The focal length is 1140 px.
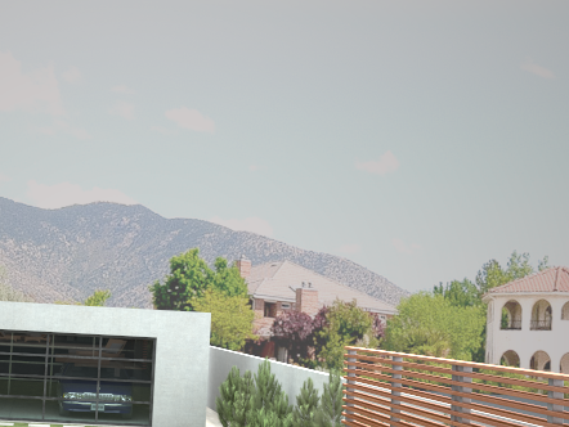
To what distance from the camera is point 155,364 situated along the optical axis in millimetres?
26852

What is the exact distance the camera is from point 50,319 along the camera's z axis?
2633 centimetres

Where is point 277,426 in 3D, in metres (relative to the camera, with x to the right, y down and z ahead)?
(-0.15, 3.87, 20.81)

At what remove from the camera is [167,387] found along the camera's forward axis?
26778 millimetres

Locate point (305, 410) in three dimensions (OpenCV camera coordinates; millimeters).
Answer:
(330, 3279, 19076)

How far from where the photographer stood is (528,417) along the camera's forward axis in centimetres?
869

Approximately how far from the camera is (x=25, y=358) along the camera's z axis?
86.3 ft

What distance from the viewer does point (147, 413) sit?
87.9 ft

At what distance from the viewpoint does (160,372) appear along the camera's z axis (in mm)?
26780

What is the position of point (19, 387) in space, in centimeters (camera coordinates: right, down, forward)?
(-620, 411, 2620)

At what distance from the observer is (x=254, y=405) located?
22.6 m

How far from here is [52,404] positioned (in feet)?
86.4

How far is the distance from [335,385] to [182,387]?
33.1 feet
